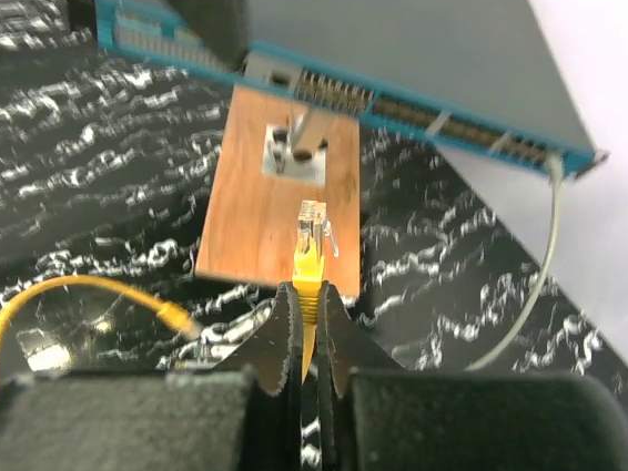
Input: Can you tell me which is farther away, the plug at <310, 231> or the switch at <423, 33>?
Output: switch
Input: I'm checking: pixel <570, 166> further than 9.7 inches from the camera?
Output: yep
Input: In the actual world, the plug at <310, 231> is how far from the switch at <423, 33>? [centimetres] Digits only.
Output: 34.7
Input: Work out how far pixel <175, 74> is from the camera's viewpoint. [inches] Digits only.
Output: 28.5
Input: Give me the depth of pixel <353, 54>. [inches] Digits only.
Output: 13.7
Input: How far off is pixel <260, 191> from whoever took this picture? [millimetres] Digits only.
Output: 637
